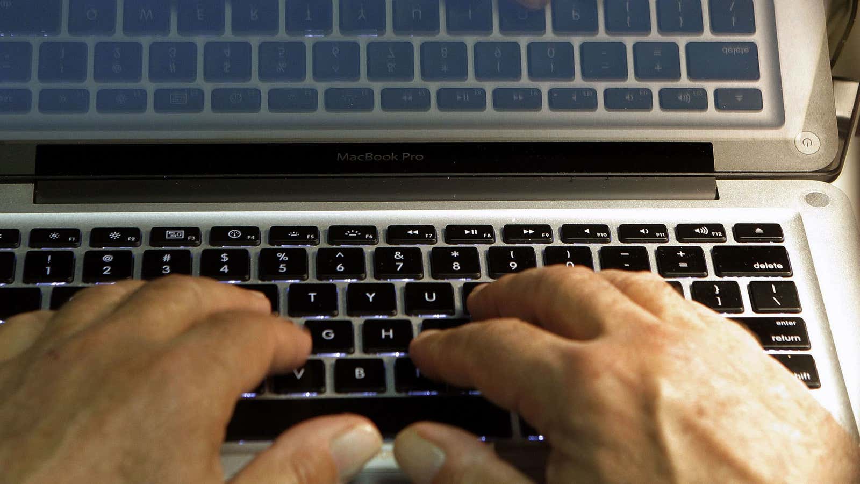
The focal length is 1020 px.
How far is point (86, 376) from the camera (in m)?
0.28
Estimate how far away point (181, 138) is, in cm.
35.7
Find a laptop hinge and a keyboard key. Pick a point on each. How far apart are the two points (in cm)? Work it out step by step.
Laptop hinge: pixel (359, 190), depth ≈ 35.8 cm
Keyboard key: pixel (373, 409), depth ≈ 31.1 cm
Offset across the image ≈ 7.0 cm
Depth offset = 35.8 - 31.1 = 4.7 cm
Total distance = √(offset across the image² + depth offset²) = √(7.0² + 4.7²) = 8.4 cm
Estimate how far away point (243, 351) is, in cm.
28.7
